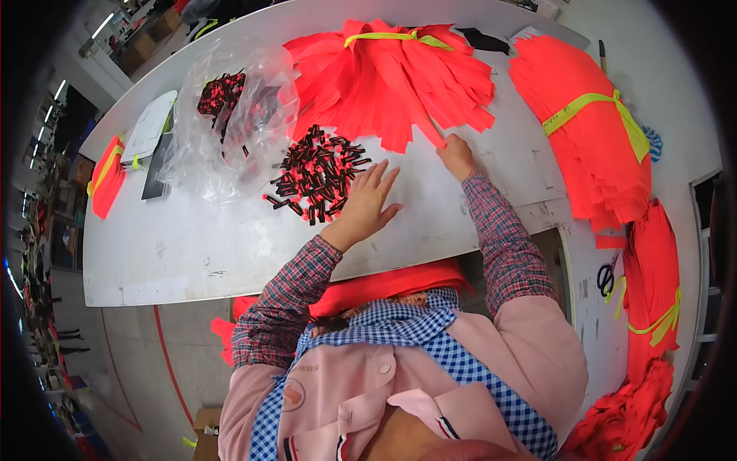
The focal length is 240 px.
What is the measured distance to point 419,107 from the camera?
0.55 meters

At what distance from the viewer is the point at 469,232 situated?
1.674ft

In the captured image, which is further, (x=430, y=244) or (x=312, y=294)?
(x=430, y=244)

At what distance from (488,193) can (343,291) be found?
365mm

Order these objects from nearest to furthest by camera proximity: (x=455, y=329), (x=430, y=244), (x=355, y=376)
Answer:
(x=355, y=376), (x=455, y=329), (x=430, y=244)

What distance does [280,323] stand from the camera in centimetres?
32.5

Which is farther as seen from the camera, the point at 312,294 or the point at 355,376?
the point at 312,294

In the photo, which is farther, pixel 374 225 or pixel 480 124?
pixel 480 124

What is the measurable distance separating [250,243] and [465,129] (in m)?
0.63

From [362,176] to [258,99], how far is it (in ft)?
1.43

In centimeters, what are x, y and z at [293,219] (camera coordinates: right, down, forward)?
(-17.5, -3.3, 52.7)

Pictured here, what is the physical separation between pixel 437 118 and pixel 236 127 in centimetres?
55.0

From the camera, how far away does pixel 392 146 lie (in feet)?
1.81

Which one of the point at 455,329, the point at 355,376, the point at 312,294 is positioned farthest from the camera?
the point at 312,294

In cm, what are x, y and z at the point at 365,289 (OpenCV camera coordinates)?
(-0.8, 12.5, 51.9)

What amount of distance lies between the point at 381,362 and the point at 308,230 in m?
0.37

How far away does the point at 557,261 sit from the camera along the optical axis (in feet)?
1.81

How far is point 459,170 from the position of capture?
17.47 inches

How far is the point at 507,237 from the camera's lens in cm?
33.7

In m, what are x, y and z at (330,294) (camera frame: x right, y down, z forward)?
(-0.087, 0.136, 0.510)

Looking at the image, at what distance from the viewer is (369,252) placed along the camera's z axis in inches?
20.26

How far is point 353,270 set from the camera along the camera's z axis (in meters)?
0.51

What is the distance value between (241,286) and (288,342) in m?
0.26
